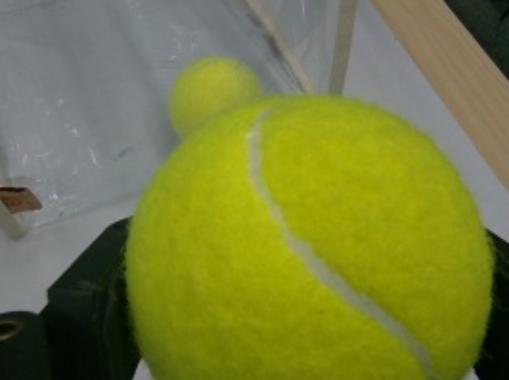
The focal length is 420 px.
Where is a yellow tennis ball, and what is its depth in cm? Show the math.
Position in the image: (217, 84)
Opposite edges: (169, 110), (247, 67)
Size in pixels = sqrt((247 - 169)^2 + (110 - 67)^2) = 89 px
Real size: about 5.9 cm
Depth = focal length * real size / size in pixels = 420 * 5.9 / 89 = 27.8 cm
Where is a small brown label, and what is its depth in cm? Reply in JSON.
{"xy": [18, 197], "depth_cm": 23.9}
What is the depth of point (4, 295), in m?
0.262
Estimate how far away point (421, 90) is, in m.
0.359
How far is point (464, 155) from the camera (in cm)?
33.6
